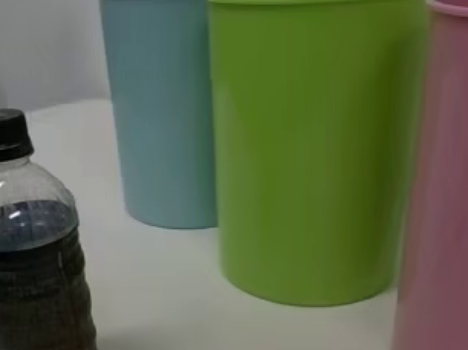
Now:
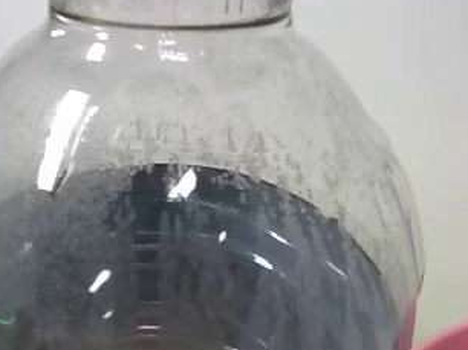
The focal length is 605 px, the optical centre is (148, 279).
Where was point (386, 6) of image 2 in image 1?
out of view
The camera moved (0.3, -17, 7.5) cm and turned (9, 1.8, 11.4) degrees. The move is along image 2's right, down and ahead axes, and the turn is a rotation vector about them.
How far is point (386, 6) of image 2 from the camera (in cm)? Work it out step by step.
Match in image 1: out of view, so can't triangulate
Estimated depth: about 42.8 cm
